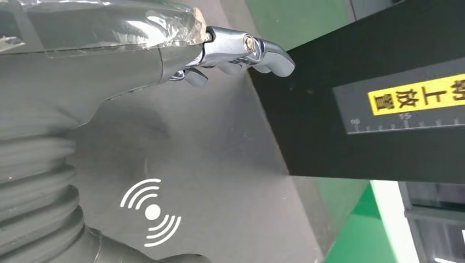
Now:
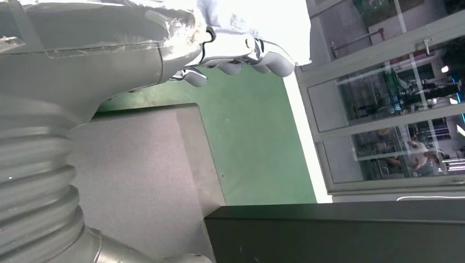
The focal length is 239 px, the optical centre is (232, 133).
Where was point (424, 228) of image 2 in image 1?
out of view
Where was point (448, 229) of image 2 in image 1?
out of view
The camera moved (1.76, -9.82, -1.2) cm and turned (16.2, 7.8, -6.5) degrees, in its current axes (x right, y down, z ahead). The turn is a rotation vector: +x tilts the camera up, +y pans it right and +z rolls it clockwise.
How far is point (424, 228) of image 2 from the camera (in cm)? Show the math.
Same point in image 1: out of view, so can't triangulate
Depth: about 15.5 cm
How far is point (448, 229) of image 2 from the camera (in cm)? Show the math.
Same point in image 1: out of view, so can't triangulate
Depth: about 14.7 cm
